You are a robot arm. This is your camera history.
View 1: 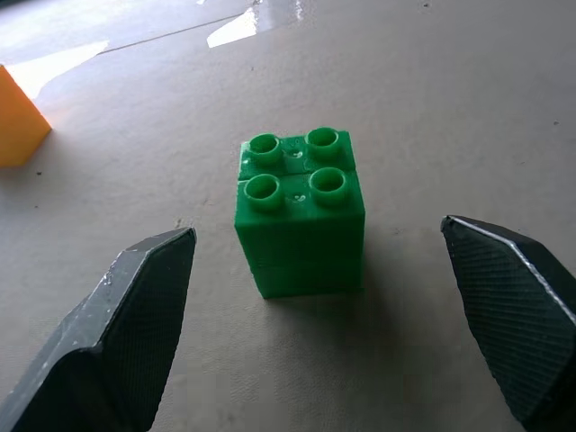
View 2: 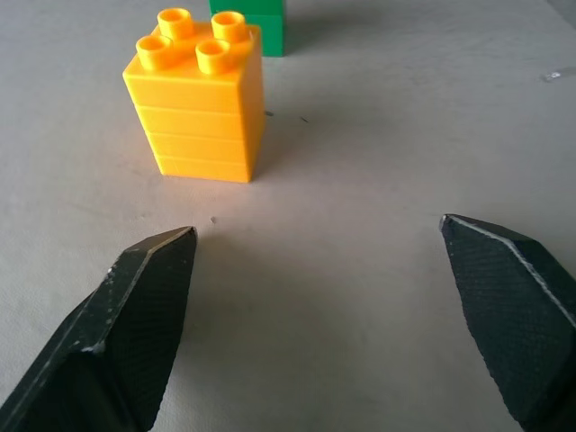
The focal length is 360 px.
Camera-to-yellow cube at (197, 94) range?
The yellow cube at (197, 94) sits 9.6 centimetres from the camera.
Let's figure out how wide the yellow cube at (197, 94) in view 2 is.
To fit around the yellow cube at (197, 94) in view 2, the fingers should spread 3.9 centimetres.
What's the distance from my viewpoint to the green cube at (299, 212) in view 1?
From where the picture was taken, the green cube at (299, 212) in view 1 is about 9.2 centimetres away.
